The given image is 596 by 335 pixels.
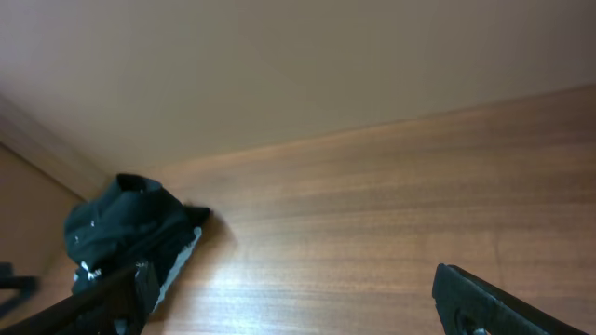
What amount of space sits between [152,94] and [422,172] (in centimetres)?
63.5

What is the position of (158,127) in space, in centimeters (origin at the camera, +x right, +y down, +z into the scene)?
(-37.0, -10.4, 81.6)

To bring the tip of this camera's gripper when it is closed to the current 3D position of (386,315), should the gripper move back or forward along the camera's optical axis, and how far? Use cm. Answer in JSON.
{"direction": "forward", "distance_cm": 35.8}

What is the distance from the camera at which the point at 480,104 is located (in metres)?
0.629

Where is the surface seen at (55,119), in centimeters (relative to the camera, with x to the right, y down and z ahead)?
(-67.7, -13.2, 84.3)

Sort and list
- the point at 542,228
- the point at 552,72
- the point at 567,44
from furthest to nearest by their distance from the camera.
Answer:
the point at 552,72 → the point at 567,44 → the point at 542,228

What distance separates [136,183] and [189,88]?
0.814 ft

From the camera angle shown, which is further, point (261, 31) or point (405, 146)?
point (405, 146)

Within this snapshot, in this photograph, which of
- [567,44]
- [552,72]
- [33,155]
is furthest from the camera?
[33,155]

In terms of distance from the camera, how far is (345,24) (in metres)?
0.535

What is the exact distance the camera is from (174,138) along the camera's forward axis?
840 mm

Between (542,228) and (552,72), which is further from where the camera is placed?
(552,72)

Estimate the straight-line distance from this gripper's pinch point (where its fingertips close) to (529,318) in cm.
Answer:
5.9

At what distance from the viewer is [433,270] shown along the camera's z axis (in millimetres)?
467

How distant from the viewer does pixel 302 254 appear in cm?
57.2

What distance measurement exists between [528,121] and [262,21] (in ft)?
1.747

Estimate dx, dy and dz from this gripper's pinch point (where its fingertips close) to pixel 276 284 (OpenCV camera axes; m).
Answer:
(-0.035, 0.182, 0.459)

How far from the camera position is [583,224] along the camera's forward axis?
429 mm

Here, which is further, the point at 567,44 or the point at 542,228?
the point at 567,44

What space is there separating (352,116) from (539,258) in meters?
0.428

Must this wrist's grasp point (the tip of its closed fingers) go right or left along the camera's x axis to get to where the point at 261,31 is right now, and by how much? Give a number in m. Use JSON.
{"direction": "left", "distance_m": 0.064}

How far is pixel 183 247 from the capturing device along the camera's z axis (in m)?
0.640

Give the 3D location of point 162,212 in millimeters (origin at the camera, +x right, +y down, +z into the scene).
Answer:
(-275, 96, 625)

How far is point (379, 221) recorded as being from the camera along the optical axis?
0.555 meters

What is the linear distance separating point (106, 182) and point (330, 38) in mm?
918

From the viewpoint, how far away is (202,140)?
2.743 feet

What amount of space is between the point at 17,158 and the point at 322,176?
0.842 metres
